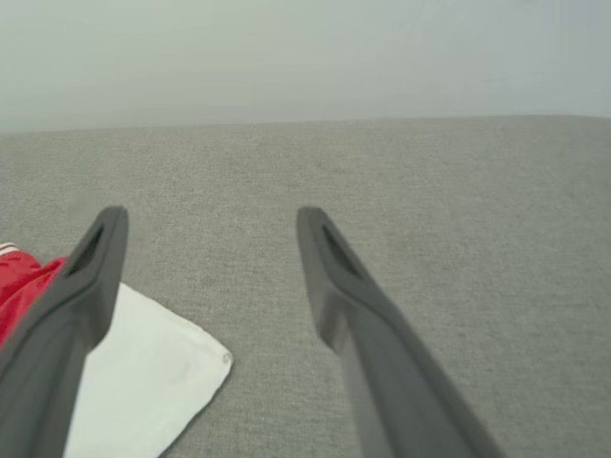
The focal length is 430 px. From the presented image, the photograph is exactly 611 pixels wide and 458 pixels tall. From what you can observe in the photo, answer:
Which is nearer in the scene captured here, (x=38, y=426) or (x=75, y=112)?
(x=38, y=426)

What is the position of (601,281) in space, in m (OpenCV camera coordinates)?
(0.177, 0.031, 0.302)

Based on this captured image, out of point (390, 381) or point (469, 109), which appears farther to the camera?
point (469, 109)

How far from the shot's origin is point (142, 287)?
277 mm

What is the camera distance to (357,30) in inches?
21.43

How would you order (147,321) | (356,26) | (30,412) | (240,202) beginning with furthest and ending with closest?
(356,26)
(240,202)
(147,321)
(30,412)

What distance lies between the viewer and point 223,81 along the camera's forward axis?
1.902ft

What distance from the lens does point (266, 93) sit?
0.594 meters

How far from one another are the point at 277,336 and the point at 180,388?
63 millimetres

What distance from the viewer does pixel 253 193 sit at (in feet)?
1.159

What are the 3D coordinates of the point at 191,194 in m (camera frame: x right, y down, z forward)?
(-0.095, -0.029, 0.350)

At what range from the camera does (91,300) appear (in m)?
0.075

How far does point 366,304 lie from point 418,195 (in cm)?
28.5

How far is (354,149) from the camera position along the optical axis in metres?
0.411

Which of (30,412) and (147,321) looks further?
(147,321)

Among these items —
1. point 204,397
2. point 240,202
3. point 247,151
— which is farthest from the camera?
point 247,151

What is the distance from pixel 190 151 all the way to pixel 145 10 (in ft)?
0.818

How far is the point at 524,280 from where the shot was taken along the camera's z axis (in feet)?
0.980

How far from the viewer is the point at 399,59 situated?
1.880 ft

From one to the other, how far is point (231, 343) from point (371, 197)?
0.545ft

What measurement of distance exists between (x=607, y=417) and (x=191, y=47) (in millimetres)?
539

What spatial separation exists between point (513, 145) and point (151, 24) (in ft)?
1.443

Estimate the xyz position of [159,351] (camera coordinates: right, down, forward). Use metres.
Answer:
(-0.084, 0.072, 0.242)
